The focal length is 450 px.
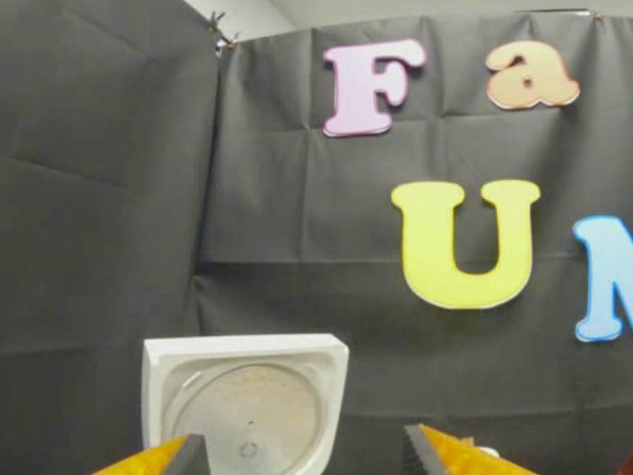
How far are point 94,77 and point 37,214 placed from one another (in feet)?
1.354

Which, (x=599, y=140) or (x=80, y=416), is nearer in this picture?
(x=80, y=416)

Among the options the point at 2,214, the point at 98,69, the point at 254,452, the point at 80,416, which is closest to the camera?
the point at 254,452

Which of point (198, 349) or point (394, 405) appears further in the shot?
point (394, 405)

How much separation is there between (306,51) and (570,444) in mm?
1451

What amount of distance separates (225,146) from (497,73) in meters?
0.826

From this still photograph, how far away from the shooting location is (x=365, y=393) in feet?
3.039

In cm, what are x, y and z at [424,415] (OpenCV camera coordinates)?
(24.3, 44.6, 87.8)

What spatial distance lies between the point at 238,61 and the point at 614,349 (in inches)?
58.20

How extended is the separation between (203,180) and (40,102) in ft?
1.895

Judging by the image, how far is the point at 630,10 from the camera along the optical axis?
195.6cm

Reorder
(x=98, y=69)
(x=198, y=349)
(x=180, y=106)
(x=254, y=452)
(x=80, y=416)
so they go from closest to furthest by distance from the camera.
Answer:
1. (x=198, y=349)
2. (x=254, y=452)
3. (x=80, y=416)
4. (x=98, y=69)
5. (x=180, y=106)

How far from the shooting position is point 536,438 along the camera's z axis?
785 millimetres

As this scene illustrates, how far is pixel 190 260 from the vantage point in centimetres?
115.8

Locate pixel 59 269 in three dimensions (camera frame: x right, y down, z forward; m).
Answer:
(-0.522, 0.073, 0.782)

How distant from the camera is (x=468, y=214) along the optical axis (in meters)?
0.971

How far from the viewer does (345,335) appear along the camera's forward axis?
3.213 feet

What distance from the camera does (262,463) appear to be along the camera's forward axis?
49.5cm

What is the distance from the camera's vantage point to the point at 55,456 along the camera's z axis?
2.195 ft

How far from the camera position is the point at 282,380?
0.496m

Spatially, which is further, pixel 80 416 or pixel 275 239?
pixel 275 239

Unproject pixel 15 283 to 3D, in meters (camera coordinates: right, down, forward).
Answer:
(-0.566, 0.097, 0.683)

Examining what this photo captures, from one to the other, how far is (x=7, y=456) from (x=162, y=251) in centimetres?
67.9
